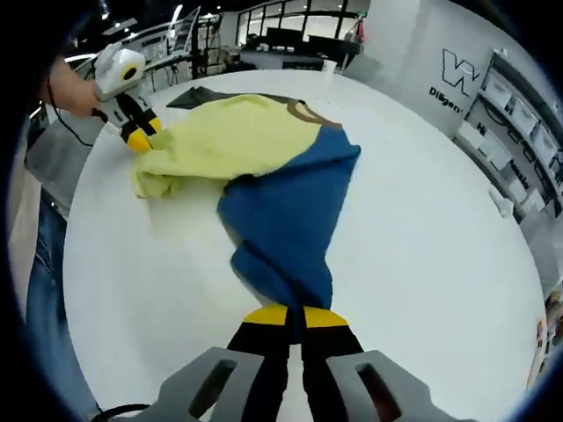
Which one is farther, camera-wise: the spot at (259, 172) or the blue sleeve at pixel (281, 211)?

the spot at (259, 172)

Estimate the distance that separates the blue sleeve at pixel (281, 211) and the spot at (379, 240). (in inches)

4.2 inches

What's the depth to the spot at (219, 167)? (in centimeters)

19.1 centimeters

